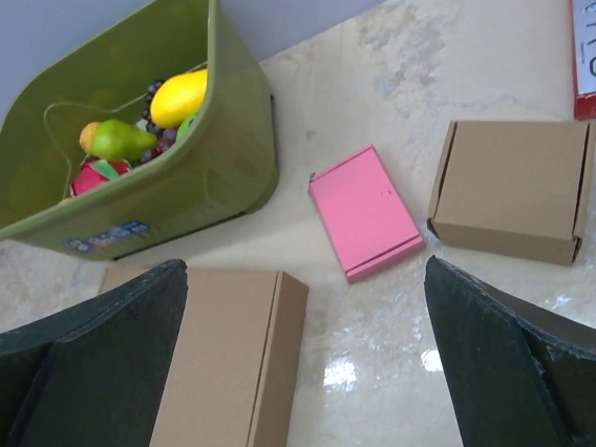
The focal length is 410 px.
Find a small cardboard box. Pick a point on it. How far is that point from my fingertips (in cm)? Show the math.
Where the fingertips would meet: pixel (303, 267), depth ≈ 14.9 cm
Small cardboard box: pixel (514, 190), depth ≈ 32.8 cm
Forward = object depth - fingertip depth = 32.8 - 14.9 = 17.9 cm
Right of the fingertips ≈ 16.7 cm
Down from the fingertips ≈ -3.9 cm
Straight-line distance = sqrt(forward^2 + right^2 + down^2) = sqrt(17.9^2 + 16.7^2 + (-3.9)^2) = 24.8 cm
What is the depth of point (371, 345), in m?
0.39
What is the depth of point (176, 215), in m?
0.48
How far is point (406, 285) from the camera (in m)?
0.40
